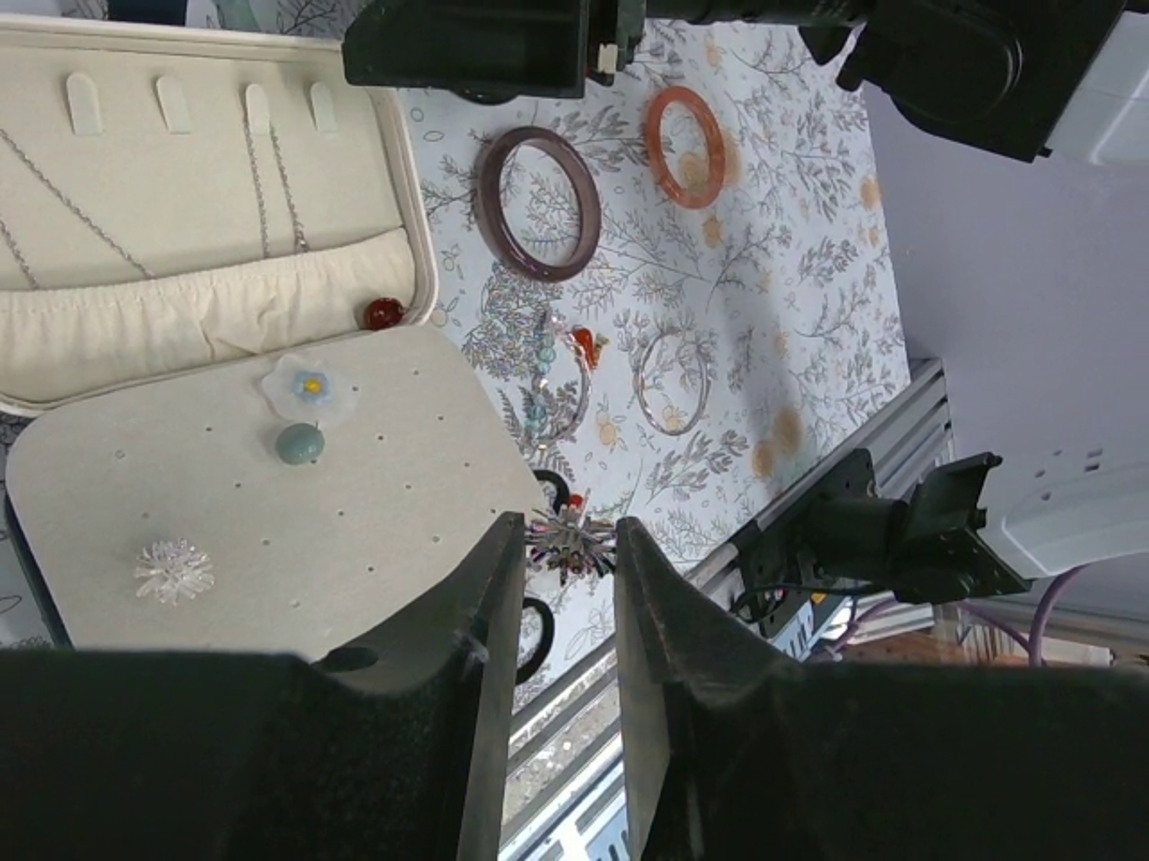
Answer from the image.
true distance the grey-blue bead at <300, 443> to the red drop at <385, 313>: 0.072 m.
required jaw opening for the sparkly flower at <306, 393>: 0.029 m.
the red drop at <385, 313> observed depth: 0.275 m.
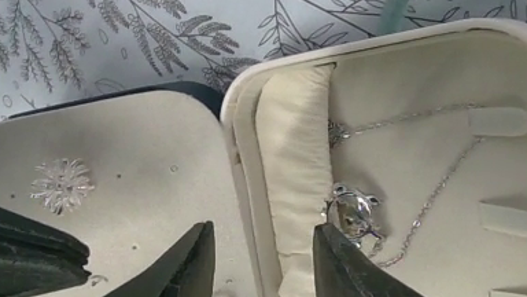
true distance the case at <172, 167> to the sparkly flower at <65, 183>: 0.040 m.
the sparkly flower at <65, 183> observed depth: 0.189 m.
